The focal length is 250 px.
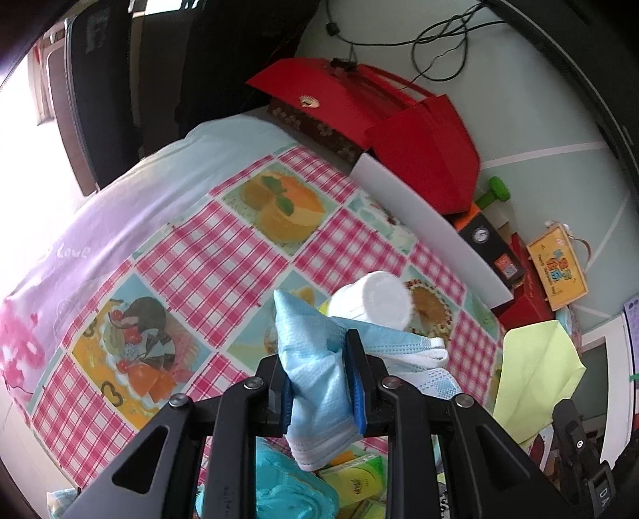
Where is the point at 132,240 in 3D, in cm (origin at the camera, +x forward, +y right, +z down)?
(20.8, -20.1, -3.7)

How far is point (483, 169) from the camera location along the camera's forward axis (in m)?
0.510

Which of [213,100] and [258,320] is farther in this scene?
[213,100]

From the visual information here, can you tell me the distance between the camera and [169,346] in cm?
19.0

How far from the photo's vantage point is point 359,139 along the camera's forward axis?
0.387 m

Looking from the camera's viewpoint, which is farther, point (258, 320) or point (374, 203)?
point (374, 203)

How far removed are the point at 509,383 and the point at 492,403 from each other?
26.4cm

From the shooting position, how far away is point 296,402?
0.086 meters

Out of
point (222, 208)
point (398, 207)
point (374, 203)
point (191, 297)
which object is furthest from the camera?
point (398, 207)

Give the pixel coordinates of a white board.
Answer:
(423, 223)

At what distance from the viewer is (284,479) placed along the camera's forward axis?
11.2 cm

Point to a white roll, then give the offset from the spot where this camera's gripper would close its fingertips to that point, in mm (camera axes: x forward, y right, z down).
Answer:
(375, 299), offset (44, 41, -17)

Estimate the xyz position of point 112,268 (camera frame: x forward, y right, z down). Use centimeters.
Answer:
(18.7, -21.3, -0.6)

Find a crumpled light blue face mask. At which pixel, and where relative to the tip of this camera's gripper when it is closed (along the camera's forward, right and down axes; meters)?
(315, 383), offset (-0.044, -0.001, 0.006)

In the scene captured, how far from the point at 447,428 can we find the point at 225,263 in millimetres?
239

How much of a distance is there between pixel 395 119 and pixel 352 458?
467 mm

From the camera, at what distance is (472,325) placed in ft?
1.121

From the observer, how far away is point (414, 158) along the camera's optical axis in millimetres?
349

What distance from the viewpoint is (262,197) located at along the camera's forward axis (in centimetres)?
29.6

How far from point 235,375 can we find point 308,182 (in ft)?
0.887
